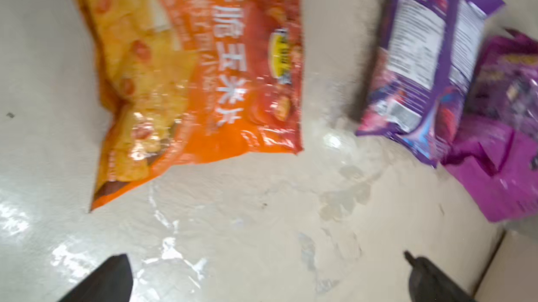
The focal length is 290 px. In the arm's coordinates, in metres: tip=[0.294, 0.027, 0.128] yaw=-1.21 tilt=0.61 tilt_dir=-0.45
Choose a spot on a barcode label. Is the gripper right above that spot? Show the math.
Barcode label: at (403, 115)
Going straight down, the gripper lands at: (189, 179)
Error right in the image ~ 0.169 m
Error up in the image ~ 0.035 m
Image right, in the arm's axes = (cos(yaw), sin(yaw)) = (cos(-1.21), sin(-1.21)) = (0.353, -0.936)
Image up, in the arm's axes = (-sin(yaw), cos(yaw)) = (0.936, 0.353)
Move = error right * image right + error up * image up = 0.169 * (0.353, -0.936) + 0.035 * (0.936, 0.353) = (0.092, -0.146) m
Goal = tip + move = (0.294, 0.027) + (0.092, -0.146) = (0.386, -0.119) m
Length of the move = sqrt(0.092**2 + (-0.146)**2) = 0.173 m
Lined up (within 0.02 m)? 0.173 >= 0.02, so no
